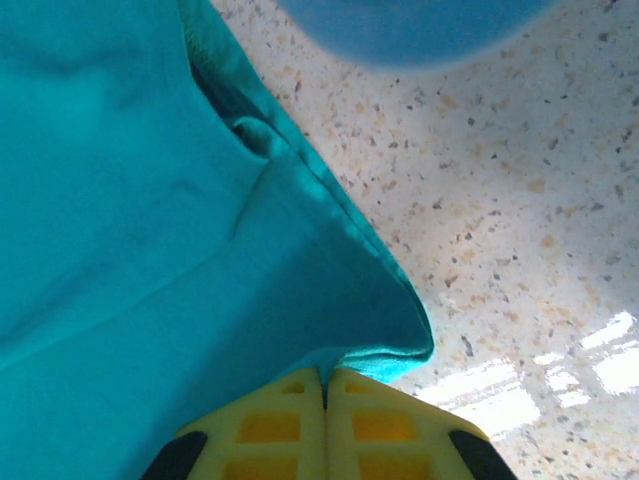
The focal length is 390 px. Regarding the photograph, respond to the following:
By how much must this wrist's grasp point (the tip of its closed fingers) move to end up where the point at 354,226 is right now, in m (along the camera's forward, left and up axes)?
(0.041, -0.010, 0.041)

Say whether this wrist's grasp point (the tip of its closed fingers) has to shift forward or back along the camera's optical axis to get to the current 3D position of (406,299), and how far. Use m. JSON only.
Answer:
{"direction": "forward", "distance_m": 0.038}

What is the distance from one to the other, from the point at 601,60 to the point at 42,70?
0.18 m

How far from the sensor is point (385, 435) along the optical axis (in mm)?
73

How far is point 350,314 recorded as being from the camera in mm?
128

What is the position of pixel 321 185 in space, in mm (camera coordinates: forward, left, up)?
(133, 0, 20)

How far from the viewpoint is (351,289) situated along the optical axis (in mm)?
128

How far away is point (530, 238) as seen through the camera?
0.391ft

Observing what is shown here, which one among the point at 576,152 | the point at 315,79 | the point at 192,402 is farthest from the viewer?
the point at 192,402

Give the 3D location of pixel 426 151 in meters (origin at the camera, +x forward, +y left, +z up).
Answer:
(0.123, -0.033, 0.029)

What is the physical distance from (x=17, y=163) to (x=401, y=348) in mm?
167

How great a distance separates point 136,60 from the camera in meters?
0.13

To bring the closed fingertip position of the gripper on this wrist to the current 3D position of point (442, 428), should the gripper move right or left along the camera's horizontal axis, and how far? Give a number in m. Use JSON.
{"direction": "right", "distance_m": 0.018}

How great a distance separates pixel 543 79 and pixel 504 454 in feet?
0.41

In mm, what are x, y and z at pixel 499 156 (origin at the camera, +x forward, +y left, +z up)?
(117, -54, 26)

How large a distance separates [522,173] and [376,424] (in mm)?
86

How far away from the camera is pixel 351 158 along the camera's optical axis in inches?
5.21

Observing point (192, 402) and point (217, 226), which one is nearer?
point (217, 226)

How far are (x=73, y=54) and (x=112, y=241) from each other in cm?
6.7

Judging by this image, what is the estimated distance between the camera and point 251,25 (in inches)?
5.24

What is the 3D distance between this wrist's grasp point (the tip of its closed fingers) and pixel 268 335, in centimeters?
4.9

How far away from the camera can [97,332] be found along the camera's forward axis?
16.4 cm

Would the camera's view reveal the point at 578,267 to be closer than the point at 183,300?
Yes

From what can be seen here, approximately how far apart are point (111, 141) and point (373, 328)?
11.6 cm

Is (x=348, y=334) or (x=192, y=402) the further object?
(x=192, y=402)

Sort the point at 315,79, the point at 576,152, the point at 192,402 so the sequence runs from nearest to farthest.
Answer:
the point at 576,152 < the point at 315,79 < the point at 192,402

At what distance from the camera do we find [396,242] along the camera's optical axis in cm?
13.4
